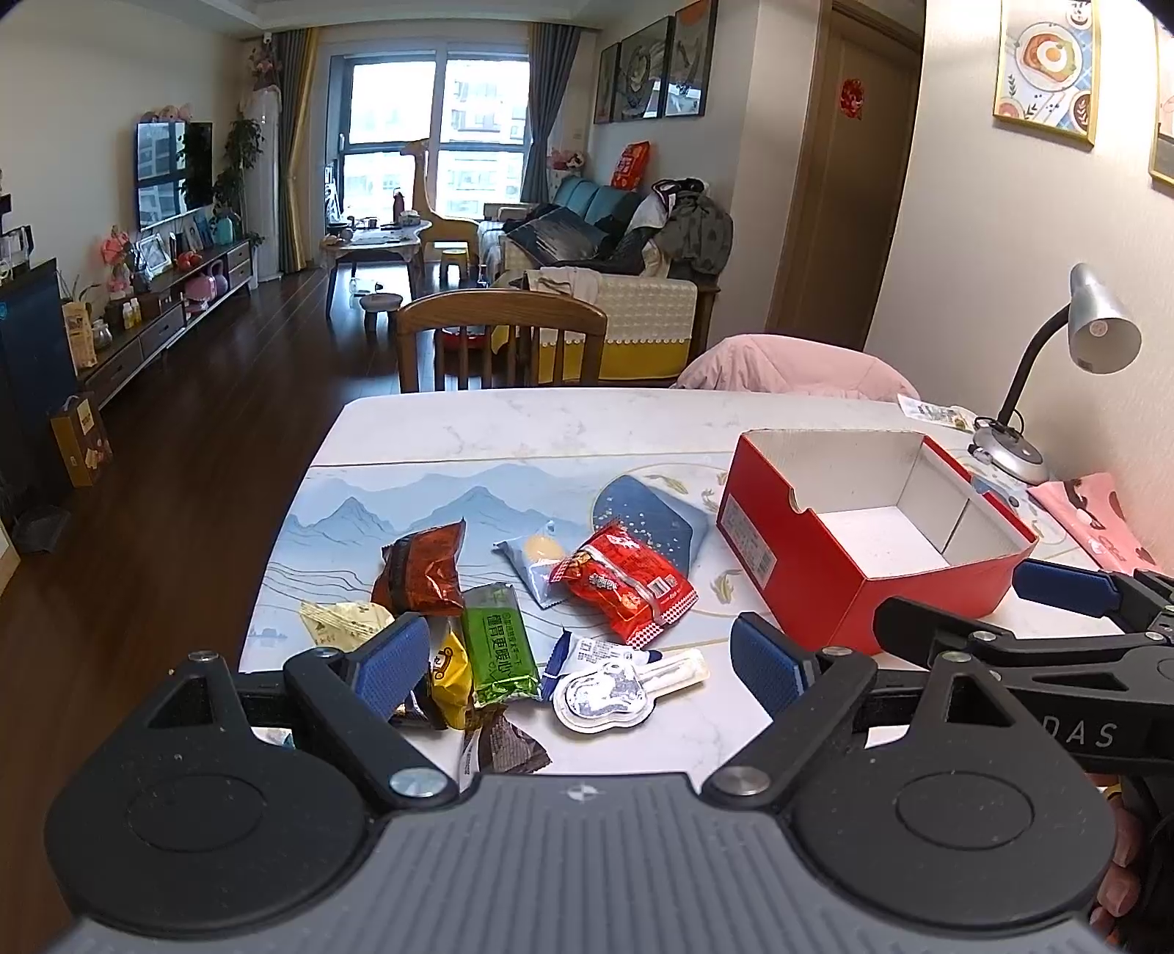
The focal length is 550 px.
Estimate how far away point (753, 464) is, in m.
0.487
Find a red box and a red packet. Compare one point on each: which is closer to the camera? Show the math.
Red box: pixel (919, 518), depth ≈ 58.8 cm
Red packet: pixel (642, 594), depth ≈ 43.2 cm
Compare the depths: 43.2 < 58.8
Closer to the camera: red packet
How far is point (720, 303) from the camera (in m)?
2.302
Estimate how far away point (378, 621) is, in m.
0.351
